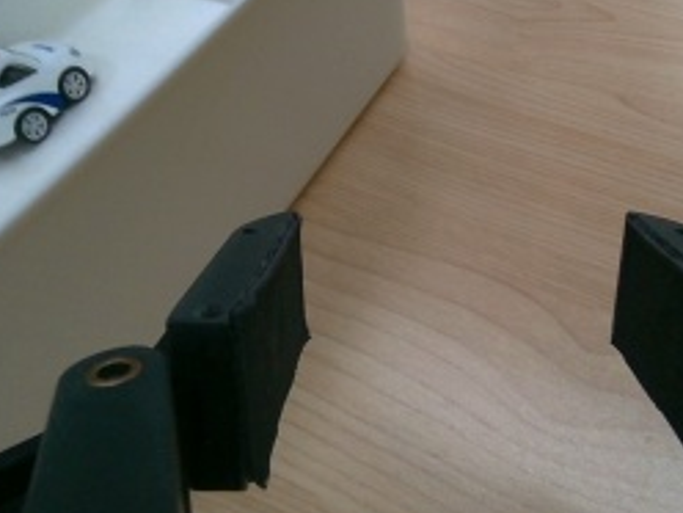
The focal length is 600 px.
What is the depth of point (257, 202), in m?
0.200
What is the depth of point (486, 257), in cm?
20.7
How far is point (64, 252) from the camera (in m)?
0.133
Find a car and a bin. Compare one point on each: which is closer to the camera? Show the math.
Car: at (6, 95), depth ≈ 24.7 cm
Bin: at (238, 97), depth ≈ 16.5 cm
Depths: 16.5 < 24.7
Answer: bin
